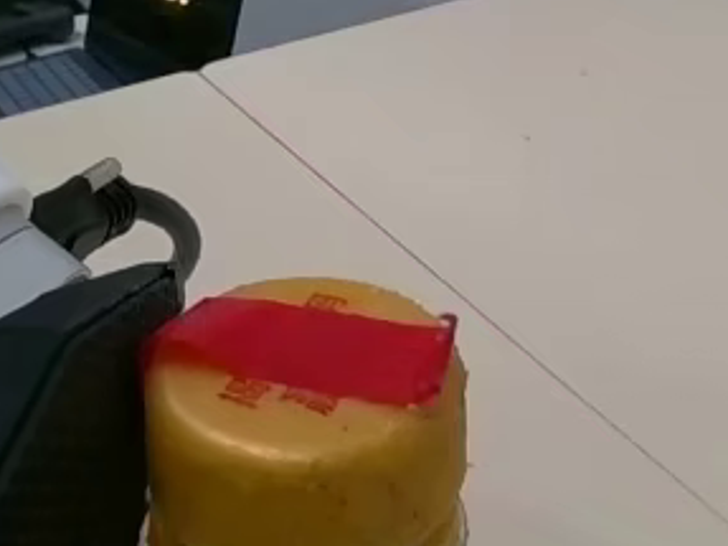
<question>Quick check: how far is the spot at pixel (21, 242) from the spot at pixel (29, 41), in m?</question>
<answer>0.971 meters</answer>
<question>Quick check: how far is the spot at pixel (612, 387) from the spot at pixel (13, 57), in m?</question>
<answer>0.820 meters</answer>
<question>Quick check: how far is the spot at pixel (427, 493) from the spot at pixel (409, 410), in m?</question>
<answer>0.007 meters</answer>
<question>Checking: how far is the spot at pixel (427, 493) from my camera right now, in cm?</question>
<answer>8.5 centimeters</answer>
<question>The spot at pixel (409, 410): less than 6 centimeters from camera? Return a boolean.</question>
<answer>false</answer>
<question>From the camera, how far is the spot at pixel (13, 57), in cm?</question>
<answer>102.3 centimeters</answer>
